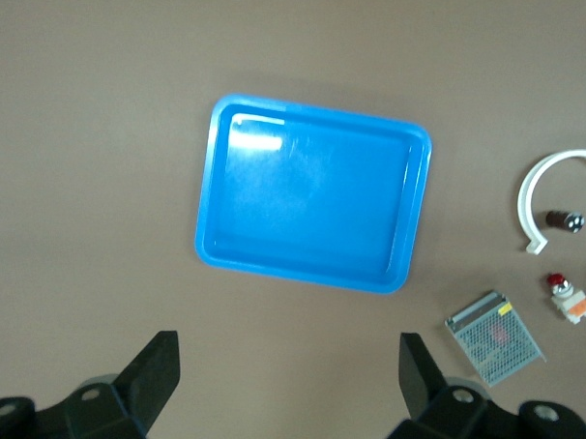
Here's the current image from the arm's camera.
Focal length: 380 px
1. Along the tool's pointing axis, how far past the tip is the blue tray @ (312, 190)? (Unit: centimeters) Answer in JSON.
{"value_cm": 44.2}
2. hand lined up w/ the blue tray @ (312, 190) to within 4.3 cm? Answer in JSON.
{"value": false}
